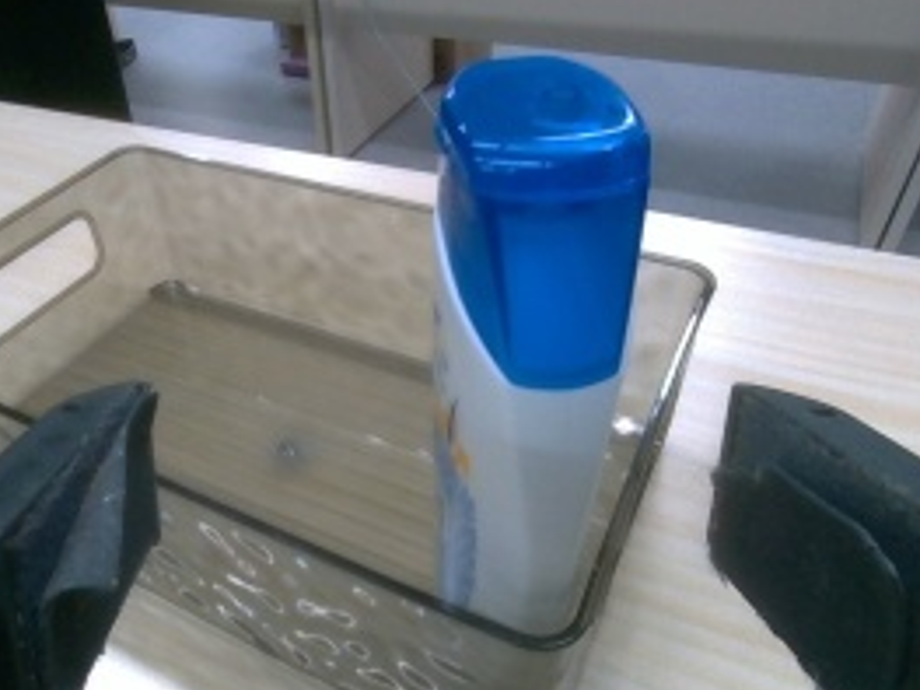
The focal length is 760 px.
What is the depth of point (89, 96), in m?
1.516
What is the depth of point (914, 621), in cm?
6.8
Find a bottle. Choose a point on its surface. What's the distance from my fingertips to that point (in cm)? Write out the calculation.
Where the fingertips would meet: at (422, 430), depth: about 11.2 cm
Bottle: at (540, 134), depth: about 11.8 cm
Forward = object depth - fingertip depth = 11.8 - 11.2 = 0.6 cm
Right of the fingertips: about 1.9 cm
Down from the fingertips: about -4.6 cm
Total distance = sqrt(forward^2 + right^2 + down^2) = sqrt(0.6^2 + 1.9^2 + (-4.6)^2) = 5.0 cm
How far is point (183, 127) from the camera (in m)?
2.015
